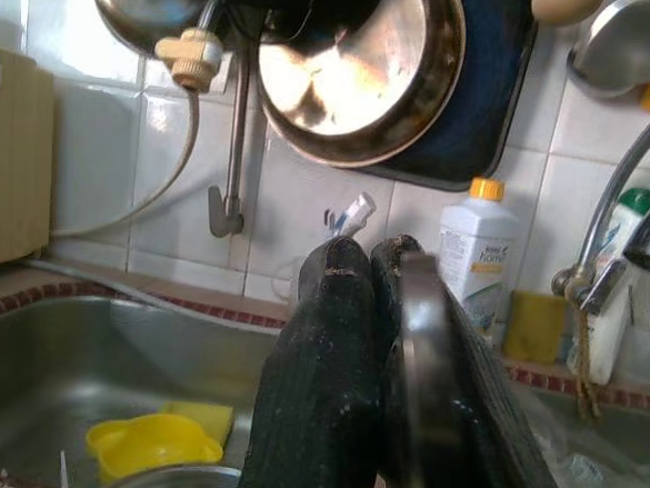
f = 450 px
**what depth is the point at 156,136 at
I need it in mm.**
In this image, the depth of the point at 156,136 is roughly 645 millimeters.

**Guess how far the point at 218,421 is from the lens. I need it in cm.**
The range from the camera to the point at 218,421 is 57.5 centimeters.

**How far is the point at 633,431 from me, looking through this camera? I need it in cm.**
From the lens, the point at 633,431 is about 53.7 centimeters away.

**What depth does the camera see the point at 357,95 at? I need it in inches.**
The camera sees the point at 357,95 at a depth of 20.4 inches.

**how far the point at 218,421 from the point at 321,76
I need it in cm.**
Taking depth into account, the point at 218,421 and the point at 321,76 are 44.8 centimeters apart.

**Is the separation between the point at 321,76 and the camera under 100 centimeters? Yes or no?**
yes

